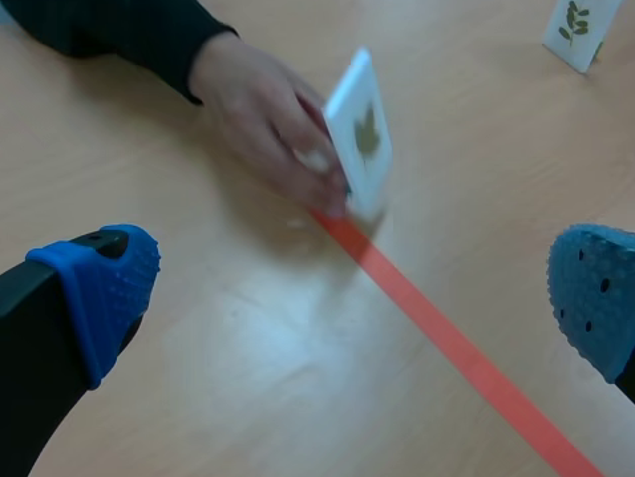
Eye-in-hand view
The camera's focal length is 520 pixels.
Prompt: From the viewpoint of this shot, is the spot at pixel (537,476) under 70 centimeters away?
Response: yes

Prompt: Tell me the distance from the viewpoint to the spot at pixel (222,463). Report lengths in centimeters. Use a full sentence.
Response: From the lens, the spot at pixel (222,463) is about 28.1 centimeters away.

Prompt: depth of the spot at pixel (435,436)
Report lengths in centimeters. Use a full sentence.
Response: Along the camera's viewing axis, the spot at pixel (435,436) is 29.3 centimeters out.

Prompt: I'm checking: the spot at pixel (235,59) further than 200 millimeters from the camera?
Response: yes

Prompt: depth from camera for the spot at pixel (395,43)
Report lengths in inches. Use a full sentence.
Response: The z-distance from the camera to the spot at pixel (395,43) is 20.0 inches.

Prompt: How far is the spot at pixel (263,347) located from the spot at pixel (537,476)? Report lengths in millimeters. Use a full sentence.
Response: In the real scene, the spot at pixel (263,347) and the spot at pixel (537,476) are separated by 167 millimeters, point to point.

